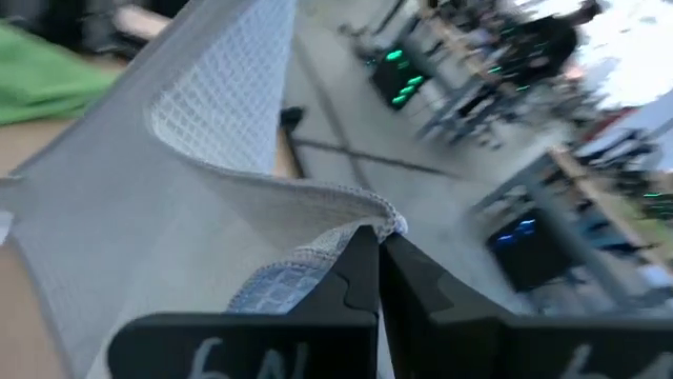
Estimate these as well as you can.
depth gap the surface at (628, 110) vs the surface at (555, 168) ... 2.4 ft.
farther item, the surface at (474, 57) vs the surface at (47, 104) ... The surface at (474, 57).
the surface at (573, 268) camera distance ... 8.0 ft.
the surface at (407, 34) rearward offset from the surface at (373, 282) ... 11.5 ft.
